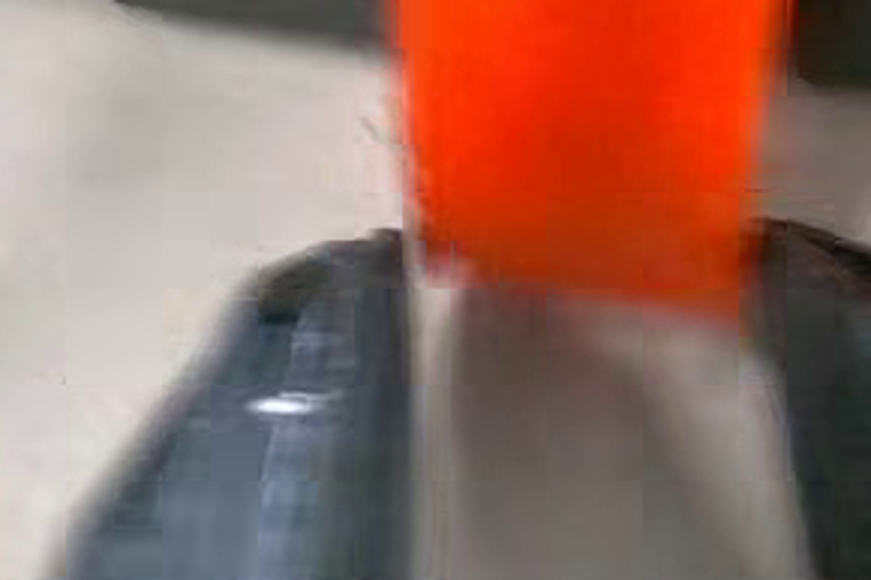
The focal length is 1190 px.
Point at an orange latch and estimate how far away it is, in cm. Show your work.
Pixel: (587, 40)
Endpoints: (396, 46), (783, 67)
Size in pixels = sqrt((783 - 396)^2 + (67 - 46)^2) = 388 px
Real size ≈ 2.8 cm
Distance from the camera = focal length * real size / size in pixels = 1190 * 2.8 / 388 = 8.6 cm
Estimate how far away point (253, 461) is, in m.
0.065
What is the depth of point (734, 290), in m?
0.093
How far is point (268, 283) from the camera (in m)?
0.086
